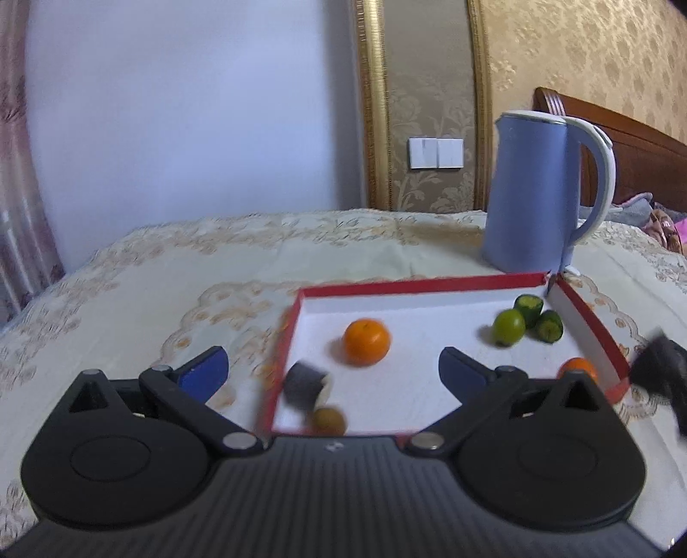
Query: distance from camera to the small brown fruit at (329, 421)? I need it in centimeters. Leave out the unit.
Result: 20.9
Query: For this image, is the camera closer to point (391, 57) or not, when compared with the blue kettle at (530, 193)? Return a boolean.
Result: False
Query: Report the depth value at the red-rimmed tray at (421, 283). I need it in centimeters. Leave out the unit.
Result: 35.0
